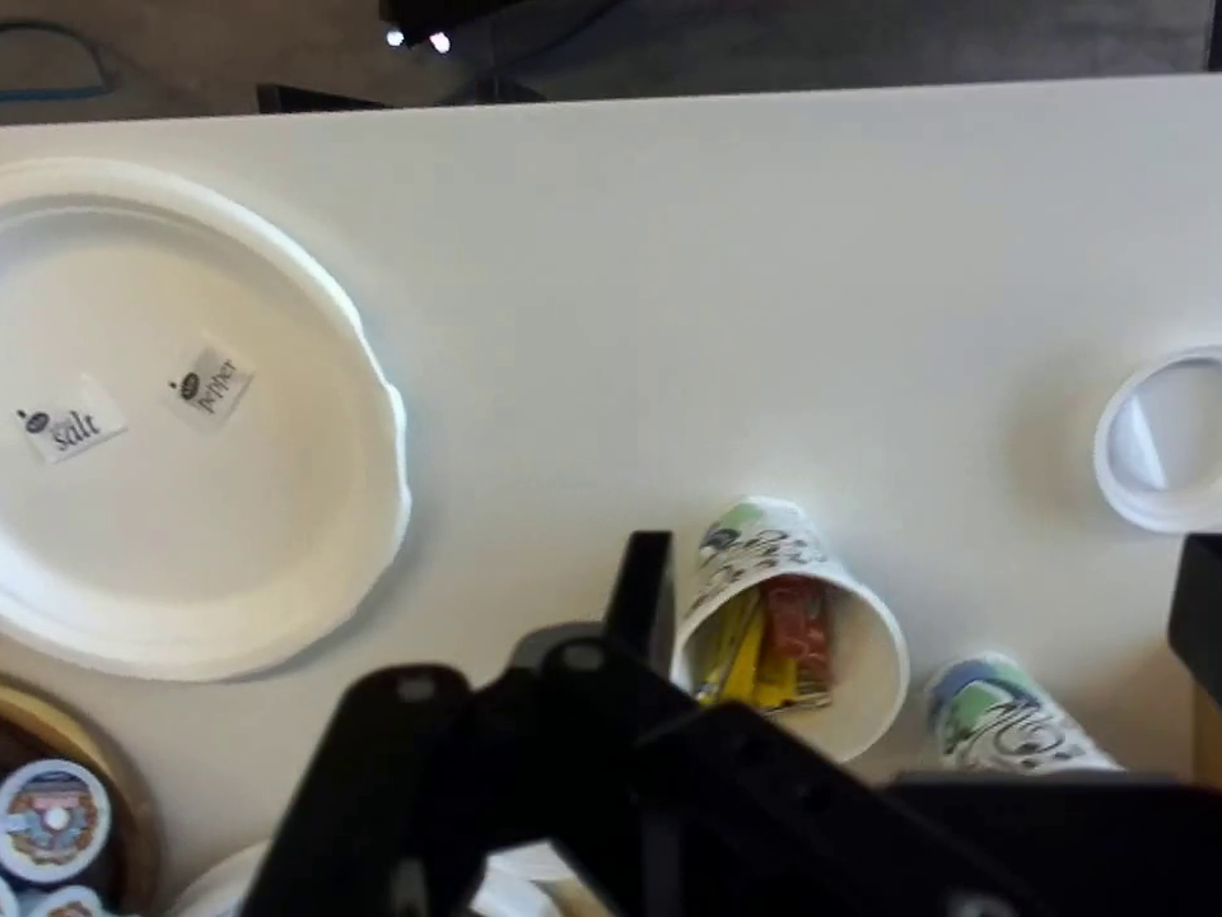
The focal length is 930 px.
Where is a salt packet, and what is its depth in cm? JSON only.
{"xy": [69, 419], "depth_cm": 40.5}
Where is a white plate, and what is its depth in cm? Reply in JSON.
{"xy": [363, 511], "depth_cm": 42.0}
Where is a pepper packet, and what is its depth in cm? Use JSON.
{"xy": [213, 382], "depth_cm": 40.5}
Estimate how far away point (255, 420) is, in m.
0.411
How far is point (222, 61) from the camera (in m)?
1.147
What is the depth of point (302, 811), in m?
0.089
